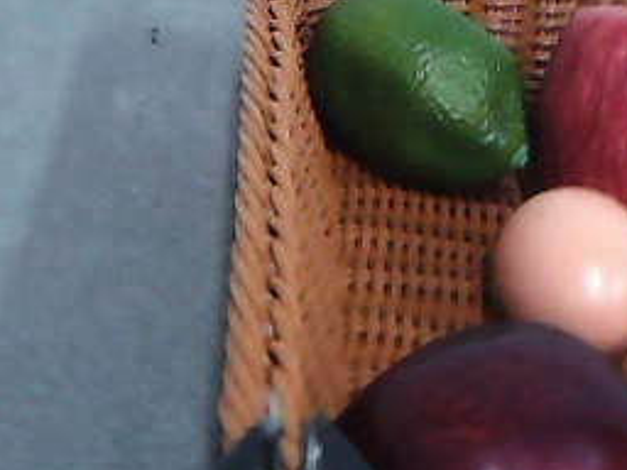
**What is the range offset of the pale egg @ (579, 263) behind the spot at (559, 417)? Roughly is fine.**
0.09 m.

**Straight-line distance, the dark plum-red fruit @ (525, 466) to the spot at (282, 37)? Roughly is fine.**
0.17 m.

**Is the spot at (202, 392) or the dark plum-red fruit @ (525, 466) the nearer one?**
The dark plum-red fruit @ (525, 466).

**Distance of the spot at (282, 37) from the lens? Roughly is fine.**
0.33 m.

**Estimate the distance between the camera and the spot at (111, 94). Roughly is fine.**
0.42 m.

**Where along the depth axis is the spot at (346, 302), counting from the camera? Roughly is fine.**
0.32 m.

